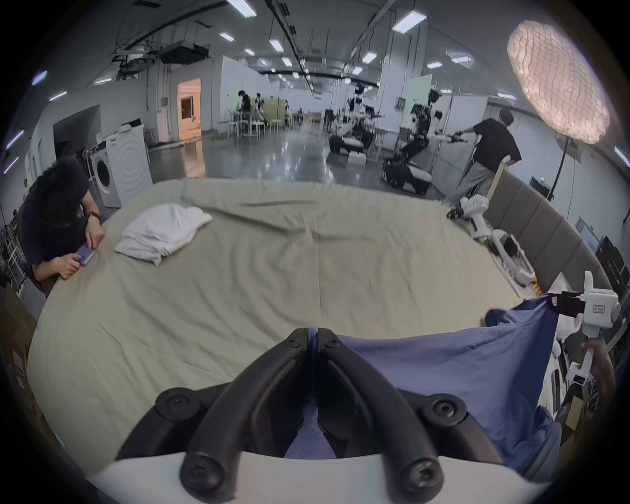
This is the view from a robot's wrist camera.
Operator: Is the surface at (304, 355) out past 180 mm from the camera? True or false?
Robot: False.
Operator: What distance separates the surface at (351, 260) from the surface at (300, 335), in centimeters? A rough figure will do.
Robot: About 34 cm.
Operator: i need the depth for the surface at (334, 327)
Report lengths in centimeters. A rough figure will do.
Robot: Approximately 30 cm.
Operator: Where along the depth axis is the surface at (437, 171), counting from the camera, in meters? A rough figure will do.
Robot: That's 2.61 m.
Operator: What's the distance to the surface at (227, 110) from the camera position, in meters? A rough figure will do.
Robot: Estimated at 4.47 m.
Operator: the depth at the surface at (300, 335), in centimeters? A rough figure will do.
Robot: I'd say 10 cm.
